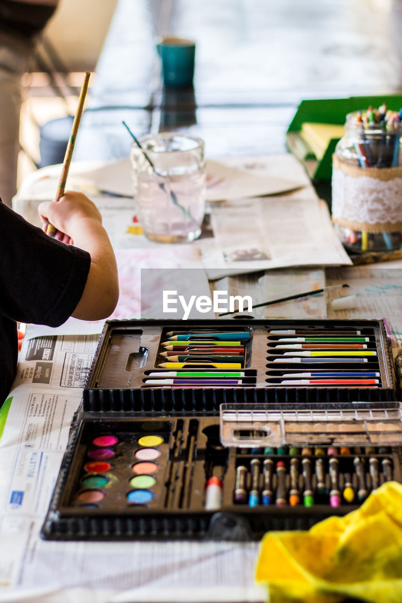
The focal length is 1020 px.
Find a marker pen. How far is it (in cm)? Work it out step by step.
Location: (332, 374)
Edge pixels: (282, 376), (378, 374)
Size in pixels = √((378 − 282)² + (376 − 374)²) = 96 px
Actual size ≈ 12.0 cm
Distance = focal length × actual size ÷ size in pixels = 1020 × 12.0 ÷ 96 = 127.5 cm
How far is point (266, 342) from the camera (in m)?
1.326
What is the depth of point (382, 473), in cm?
111.1
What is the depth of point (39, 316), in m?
1.280
